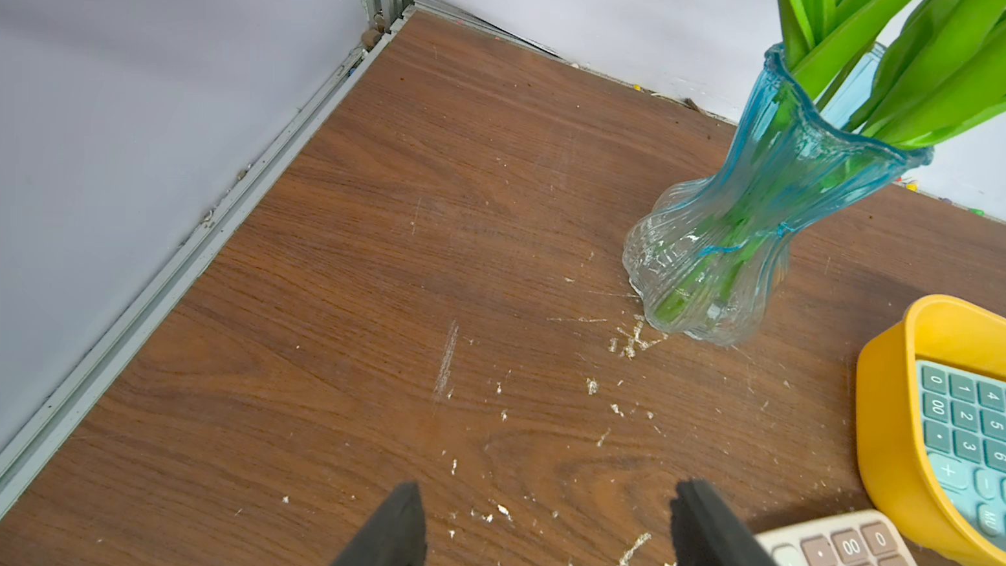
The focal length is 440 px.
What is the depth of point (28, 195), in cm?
24.2
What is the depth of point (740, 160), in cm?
23.5
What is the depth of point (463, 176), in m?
0.38
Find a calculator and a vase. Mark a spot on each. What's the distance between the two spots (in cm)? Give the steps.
Calculator: pixel (843, 557), depth ~ 26.5 cm
Vase: pixel (705, 258), depth ~ 27.9 cm
Difference in the image plane ~ 18.9 cm
Depth difference = 27.9 - 26.5 = 1.4 cm
Distance = sqrt(difference in the image plane**2 + depth difference**2) = sqrt(18.9**2 + 1.4**2) = 19.0 cm
